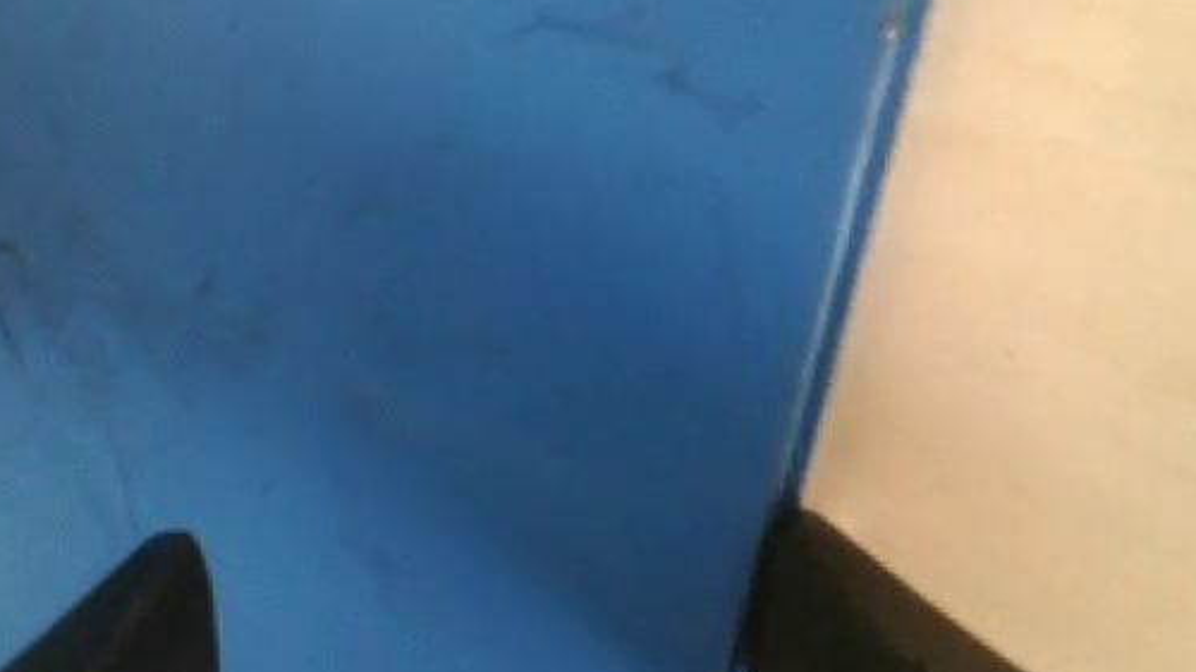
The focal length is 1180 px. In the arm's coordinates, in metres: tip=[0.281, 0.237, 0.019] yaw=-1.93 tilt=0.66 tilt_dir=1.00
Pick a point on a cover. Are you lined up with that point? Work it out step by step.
Cover: at (381, 202)
Where the gripper would land if lowered vertically: (527, 597)
Error right in the picture ≈ -0.016 m
Error up in the picture ≈ 0.041 m
Picture right, in the arm's axes = (cos(yaw), sin(yaw)) = (cos(-1.93), sin(-1.93)) = (-0.352, -0.936)
Picture up, in the arm's axes = (-sin(yaw), cos(yaw)) = (0.936, -0.352)
Move = error right × picture right + error up × picture up = -0.016 × (-0.352, -0.936) + 0.041 × (0.936, -0.352) = (0.044, 0.001) m
New position = tip + move = (0.281, 0.237) + (0.044, 0.001) = (0.325, 0.238) m
Length of the move = √(0.044² + 0.001²) = 0.044 m
Lined up (within 0.02 m)? 0.044 ≥ 0.02, so no
